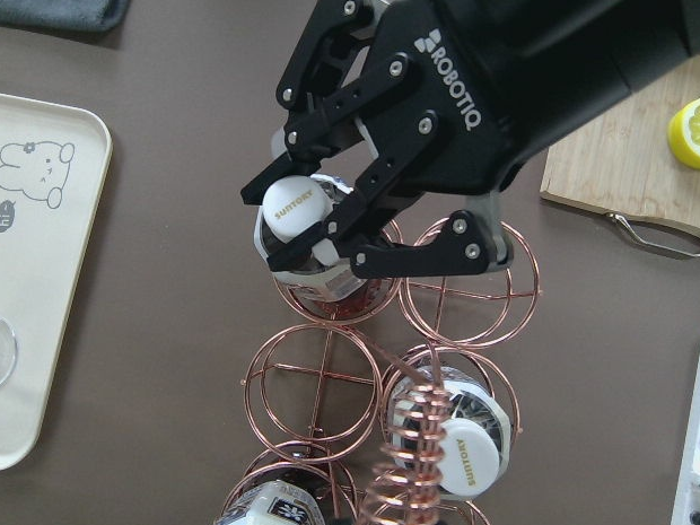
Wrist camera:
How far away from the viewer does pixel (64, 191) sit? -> Looks like 45.4 centimetres.
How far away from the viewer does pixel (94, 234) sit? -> Looks like 45.3 centimetres.
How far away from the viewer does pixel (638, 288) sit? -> Looks like 46.3 centimetres.
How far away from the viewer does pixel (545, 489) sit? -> Looks like 43.7 centimetres.
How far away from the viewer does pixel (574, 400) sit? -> Looks like 44.8 centimetres.
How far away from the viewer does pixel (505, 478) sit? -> Looks like 43.7 centimetres.
